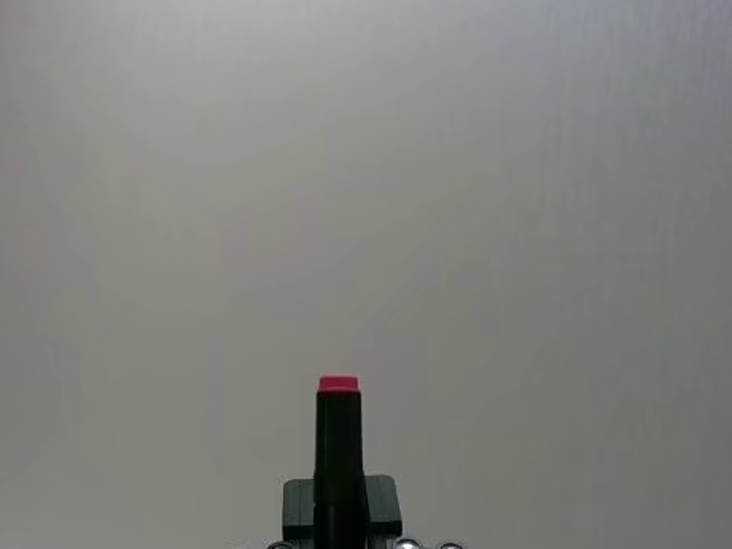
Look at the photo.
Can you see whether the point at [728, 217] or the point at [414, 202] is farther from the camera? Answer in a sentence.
In terms of distance to the camera, between the point at [728, 217] and the point at [414, 202] the larger belongs to the point at [414, 202].
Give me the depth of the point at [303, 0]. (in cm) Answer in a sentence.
By my estimate, the point at [303, 0] is 50.0 centimetres from the camera.
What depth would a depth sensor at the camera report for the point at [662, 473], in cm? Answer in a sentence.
From the lens, the point at [662, 473] is about 32.9 centimetres away.
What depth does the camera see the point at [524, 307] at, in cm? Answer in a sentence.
The point at [524, 307] sits 38.2 centimetres from the camera.
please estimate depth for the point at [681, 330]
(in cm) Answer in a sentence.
The z-distance from the camera to the point at [681, 330] is 33.8 centimetres.
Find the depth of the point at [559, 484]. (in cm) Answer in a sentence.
The camera sees the point at [559, 484] at a depth of 35.3 centimetres.
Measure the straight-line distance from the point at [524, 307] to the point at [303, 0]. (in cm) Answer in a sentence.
Measured in 3D, the distance from the point at [524, 307] to the point at [303, 0] is 29.9 centimetres.
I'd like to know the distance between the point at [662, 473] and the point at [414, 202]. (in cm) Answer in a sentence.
Going straight from the point at [662, 473] to the point at [414, 202] covers 21.8 centimetres.
